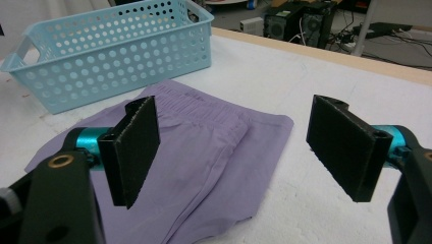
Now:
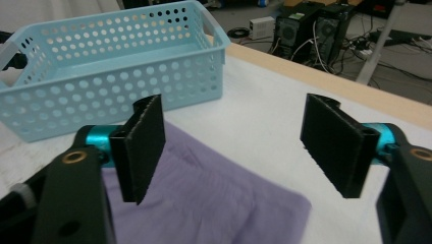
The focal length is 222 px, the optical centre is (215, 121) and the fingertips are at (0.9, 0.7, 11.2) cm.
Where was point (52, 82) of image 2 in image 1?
[65, 58]
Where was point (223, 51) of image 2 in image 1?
[209, 24]
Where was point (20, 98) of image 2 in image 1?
[39, 73]
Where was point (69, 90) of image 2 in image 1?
[79, 66]
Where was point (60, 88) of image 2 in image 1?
[71, 64]
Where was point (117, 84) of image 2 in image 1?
[118, 59]
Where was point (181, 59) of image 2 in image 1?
[169, 34]
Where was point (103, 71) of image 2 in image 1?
[105, 47]
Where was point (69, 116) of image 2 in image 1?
[78, 90]
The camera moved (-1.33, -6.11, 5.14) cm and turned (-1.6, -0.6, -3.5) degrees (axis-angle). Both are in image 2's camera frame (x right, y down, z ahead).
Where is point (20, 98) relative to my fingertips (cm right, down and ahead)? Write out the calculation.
Match in image 1: (39, 73)
Lens distortion: small
With the camera's turn undone = (39, 73) rotated by (1.6, 0.6, 3.5) degrees = (45, 56)
Shift in y = 56 − 98 = -42 px
Pixels from centre = 56 − 121 = -65 px
Depth = (focal length × move down − pixels from centre × move ahead) / shift = (222 × (-6.11) − (-65) × 5.14) / (-42) = (-1356.42 − (-334.1)) / (-42) = -1022.32 / (-42) = 24.3 cm
Right of the camera ≈ -21.5 cm
Down from the camera ≈ -2.6 cm
From the fingertips = (right, down, depth) − fingertips = (-21.5, -2.6, 24.3) − (0.9, 0.7, 11.2) = (-22.4, -3.3, 13.1) cm
Would closing now pinch that exact spot? no
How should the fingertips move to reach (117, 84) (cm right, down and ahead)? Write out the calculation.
Match in image 1: (118, 59)
Lens distortion: small
With the camera's turn undone = (118, 59) rotated by (1.6, 0.6, 3.5) degrees = (124, 47)
Shift in y = 47 − 84 = -37 px
Pixels from centre = 47 − 121 = -74 px
Depth = (focal length × move down − pixels from centre × move ahead) / shift = (222 × (-6.11) − (-74) × 5.14) / (-37) = (-1356.42 − (-380.36)) / (-37) = -976.06 / (-37) = 26.4 cm
Right of the camera = (x − centre x) × depth / focal length = (117 − 215) × 26.4 / 222 = -11.7 cm
Down from the camera = (y − centre y) × depth / focal length = (84 − 121) × 26.4 / 222 = -4.4 cm
From the fingertips = (right, down, depth) − fingertips = (-11.7, -4.4, 26.4) − (0.9, 0.7, 11.2) = (-12.6, -5.1, 15.2) cm
Would closing now pinch that exact spot? no
